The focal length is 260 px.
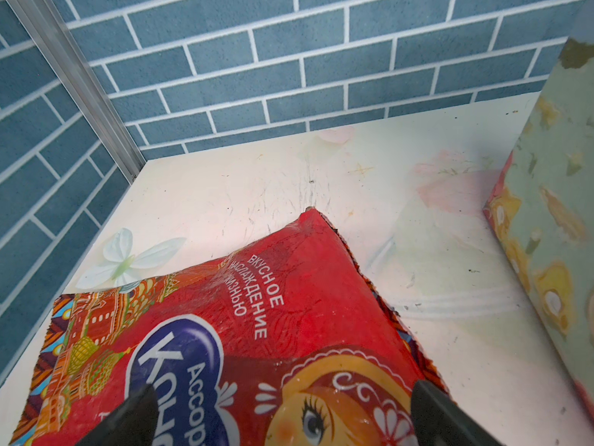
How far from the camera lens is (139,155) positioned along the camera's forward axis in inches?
17.56

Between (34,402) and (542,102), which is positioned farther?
(542,102)

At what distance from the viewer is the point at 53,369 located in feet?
0.51

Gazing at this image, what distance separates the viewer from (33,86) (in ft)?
1.02

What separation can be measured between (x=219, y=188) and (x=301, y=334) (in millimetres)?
261

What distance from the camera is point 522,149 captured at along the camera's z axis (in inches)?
7.63

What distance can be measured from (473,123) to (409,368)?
1.145ft

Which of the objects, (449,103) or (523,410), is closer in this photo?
(523,410)

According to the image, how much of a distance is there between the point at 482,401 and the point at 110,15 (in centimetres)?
52.2

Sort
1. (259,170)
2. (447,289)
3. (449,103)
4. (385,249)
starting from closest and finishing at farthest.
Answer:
(447,289)
(385,249)
(259,170)
(449,103)

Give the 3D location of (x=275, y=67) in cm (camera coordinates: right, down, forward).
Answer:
(-3.2, -20.4, 37.7)

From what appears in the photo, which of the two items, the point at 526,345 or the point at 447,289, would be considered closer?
the point at 526,345

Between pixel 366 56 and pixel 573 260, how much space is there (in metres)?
0.33

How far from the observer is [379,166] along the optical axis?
315 mm

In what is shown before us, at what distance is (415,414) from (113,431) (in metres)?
0.09

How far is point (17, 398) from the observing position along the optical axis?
0.18 metres

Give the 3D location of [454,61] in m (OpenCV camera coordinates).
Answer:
(0.213, -0.204, 0.378)

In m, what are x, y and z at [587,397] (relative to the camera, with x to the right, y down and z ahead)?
(0.149, 0.083, 0.135)

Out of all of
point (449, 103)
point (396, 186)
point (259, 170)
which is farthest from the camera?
point (449, 103)

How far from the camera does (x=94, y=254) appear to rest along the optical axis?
283mm

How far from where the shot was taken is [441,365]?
0.530 ft

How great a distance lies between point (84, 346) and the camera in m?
0.16

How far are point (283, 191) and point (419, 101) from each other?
262 mm
